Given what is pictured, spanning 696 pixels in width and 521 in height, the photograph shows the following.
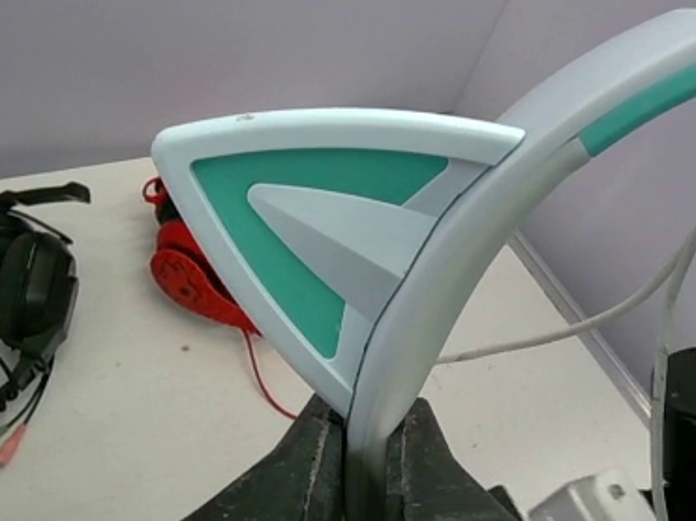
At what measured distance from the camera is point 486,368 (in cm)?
71.0

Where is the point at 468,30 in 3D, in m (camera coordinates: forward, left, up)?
(0.857, -0.138, 0.260)

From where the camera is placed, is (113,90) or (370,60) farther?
(370,60)

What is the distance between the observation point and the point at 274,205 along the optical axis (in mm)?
113

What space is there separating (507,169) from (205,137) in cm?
4.4

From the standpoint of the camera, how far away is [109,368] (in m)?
0.600

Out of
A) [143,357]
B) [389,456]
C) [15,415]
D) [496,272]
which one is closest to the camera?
[389,456]

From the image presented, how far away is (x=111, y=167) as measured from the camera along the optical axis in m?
0.733

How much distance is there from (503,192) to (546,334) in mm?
684

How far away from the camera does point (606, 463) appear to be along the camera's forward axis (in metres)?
0.678

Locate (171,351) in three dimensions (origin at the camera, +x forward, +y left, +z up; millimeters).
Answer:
(625, 147, -77)

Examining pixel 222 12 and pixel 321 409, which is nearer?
pixel 321 409

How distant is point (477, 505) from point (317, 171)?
0.053 metres

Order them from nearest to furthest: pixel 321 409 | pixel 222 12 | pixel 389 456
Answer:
pixel 389 456, pixel 321 409, pixel 222 12

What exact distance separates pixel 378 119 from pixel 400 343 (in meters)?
0.034

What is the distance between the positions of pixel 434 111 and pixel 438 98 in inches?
0.82

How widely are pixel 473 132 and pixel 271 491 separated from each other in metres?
0.056

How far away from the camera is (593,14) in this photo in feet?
2.502

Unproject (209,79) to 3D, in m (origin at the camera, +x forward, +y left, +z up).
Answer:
(0.727, 0.130, 0.170)

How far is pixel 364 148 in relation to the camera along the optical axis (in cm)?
10.8

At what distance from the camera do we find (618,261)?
796 millimetres

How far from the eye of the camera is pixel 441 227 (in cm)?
10.8

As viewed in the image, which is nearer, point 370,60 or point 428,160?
point 428,160
